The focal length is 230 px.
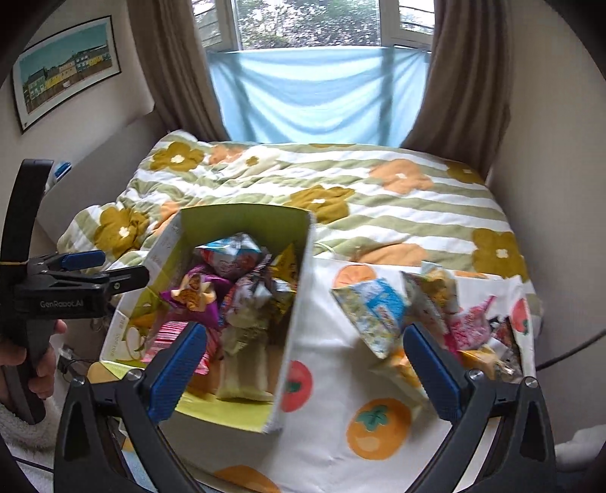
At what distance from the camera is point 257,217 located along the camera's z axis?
378 millimetres

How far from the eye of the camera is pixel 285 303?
331 mm

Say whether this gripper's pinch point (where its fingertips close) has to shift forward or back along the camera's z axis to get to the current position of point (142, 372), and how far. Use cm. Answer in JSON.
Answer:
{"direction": "back", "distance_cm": 6.2}

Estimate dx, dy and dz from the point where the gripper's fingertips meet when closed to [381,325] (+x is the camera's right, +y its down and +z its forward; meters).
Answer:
(0.097, 0.049, 0.144)

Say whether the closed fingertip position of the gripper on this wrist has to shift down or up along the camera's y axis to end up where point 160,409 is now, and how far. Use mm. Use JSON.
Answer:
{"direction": "down", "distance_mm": 22}

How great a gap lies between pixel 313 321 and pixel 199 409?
0.220 metres

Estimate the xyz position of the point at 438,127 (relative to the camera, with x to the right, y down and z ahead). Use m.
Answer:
(0.759, -0.734, 0.996)

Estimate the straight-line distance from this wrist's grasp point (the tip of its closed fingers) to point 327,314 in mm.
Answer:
247

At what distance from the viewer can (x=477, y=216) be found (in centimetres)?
73.3

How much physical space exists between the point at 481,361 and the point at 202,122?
1.730m

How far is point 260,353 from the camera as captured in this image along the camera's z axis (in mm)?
304

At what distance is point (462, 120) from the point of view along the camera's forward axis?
89.9cm

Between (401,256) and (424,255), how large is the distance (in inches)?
3.20

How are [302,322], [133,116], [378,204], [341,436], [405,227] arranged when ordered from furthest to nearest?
[133,116] → [378,204] → [405,227] → [302,322] → [341,436]

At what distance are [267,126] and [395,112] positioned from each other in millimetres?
852

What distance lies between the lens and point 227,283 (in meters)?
0.340

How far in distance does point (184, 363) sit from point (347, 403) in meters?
0.269

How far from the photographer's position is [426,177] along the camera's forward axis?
91.6cm

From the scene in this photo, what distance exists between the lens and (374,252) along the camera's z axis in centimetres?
68.5

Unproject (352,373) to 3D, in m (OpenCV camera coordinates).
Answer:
(0.071, 0.167, 0.303)

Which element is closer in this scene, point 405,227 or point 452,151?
point 405,227

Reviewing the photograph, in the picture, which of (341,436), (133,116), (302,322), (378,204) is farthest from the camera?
(133,116)

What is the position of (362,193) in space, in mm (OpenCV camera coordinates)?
(229, -250, 865)

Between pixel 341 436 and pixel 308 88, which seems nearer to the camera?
pixel 341 436

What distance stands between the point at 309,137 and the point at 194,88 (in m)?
0.854

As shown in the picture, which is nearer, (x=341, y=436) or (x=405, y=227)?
(x=341, y=436)

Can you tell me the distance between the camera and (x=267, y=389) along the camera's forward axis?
0.918ft
